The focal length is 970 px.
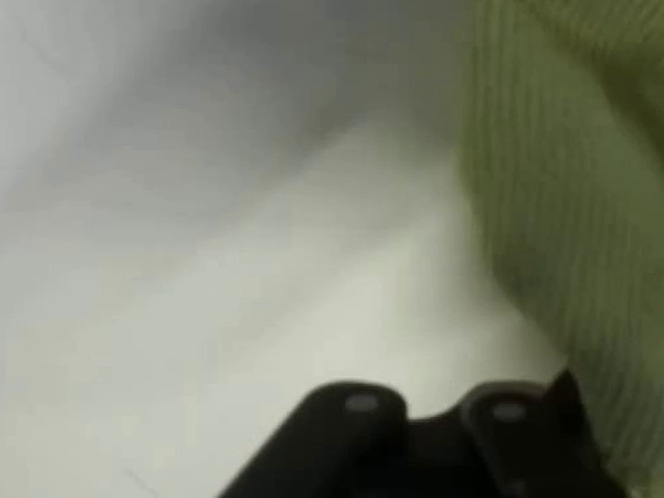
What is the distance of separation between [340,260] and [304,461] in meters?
0.08

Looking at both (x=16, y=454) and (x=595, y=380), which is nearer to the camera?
(x=595, y=380)

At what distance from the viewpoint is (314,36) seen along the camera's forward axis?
0.549ft

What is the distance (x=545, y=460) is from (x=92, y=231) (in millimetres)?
103

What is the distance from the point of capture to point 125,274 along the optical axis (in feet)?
0.61

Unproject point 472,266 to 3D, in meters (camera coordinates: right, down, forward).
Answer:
(0.027, 0.003, 0.188)

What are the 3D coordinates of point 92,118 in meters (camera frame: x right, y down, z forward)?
(-0.040, -0.022, 0.174)

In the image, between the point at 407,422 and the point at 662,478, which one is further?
the point at 407,422

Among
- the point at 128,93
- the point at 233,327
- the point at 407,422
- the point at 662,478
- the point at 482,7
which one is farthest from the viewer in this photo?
the point at 233,327

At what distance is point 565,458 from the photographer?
0.11 metres

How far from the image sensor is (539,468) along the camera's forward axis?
0.355 ft

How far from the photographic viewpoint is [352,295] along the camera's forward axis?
190mm

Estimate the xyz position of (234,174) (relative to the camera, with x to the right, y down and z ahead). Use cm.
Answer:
(-1.7, -1.3, 17.8)

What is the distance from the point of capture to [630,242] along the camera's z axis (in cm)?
13.8

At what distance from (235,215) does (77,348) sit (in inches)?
1.60

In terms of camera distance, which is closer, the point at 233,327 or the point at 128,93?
the point at 128,93

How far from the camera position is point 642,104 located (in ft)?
0.49

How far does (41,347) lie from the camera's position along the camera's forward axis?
19.4 centimetres

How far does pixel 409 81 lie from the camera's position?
17.1cm

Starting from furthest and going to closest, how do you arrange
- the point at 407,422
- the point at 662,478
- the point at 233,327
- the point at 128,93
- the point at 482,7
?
the point at 233,327
the point at 128,93
the point at 482,7
the point at 407,422
the point at 662,478

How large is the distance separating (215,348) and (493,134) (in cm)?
7.6

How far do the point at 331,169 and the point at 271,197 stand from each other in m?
0.01

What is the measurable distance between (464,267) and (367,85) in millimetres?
41
